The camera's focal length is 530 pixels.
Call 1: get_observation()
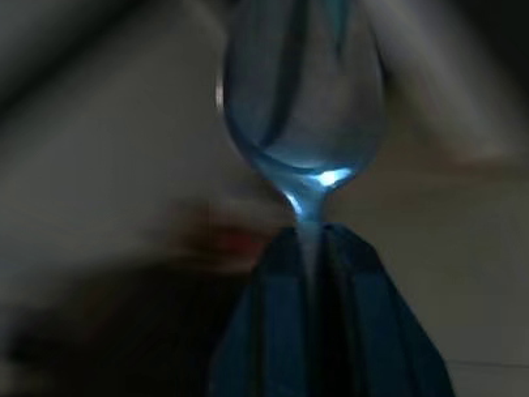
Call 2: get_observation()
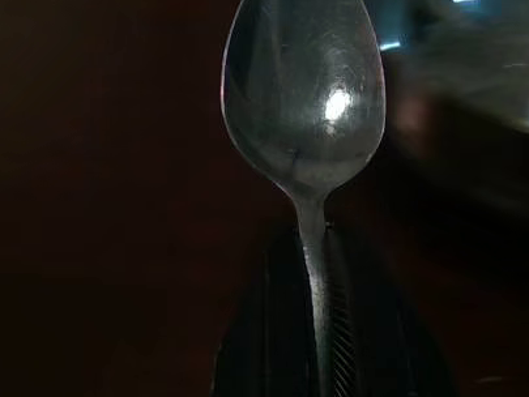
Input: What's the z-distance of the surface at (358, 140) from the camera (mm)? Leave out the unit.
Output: 123
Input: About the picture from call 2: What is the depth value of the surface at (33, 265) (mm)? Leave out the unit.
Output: 189
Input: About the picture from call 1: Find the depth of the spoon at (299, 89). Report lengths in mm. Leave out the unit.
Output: 127
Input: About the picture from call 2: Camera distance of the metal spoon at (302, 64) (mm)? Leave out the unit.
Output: 125
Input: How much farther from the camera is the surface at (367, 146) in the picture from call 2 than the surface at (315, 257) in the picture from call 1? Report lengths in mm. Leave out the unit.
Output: 28
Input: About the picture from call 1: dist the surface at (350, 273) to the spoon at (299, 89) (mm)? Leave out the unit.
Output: 56
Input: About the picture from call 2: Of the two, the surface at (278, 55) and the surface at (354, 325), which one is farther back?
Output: surface at (278, 55)
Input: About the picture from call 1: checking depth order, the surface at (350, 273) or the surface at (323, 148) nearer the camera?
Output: surface at (350, 273)
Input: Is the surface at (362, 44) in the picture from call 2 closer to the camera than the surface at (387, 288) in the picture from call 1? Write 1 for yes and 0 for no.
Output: 0
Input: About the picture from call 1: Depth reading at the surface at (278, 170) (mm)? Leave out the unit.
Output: 127
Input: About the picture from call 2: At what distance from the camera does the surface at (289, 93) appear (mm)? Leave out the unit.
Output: 124
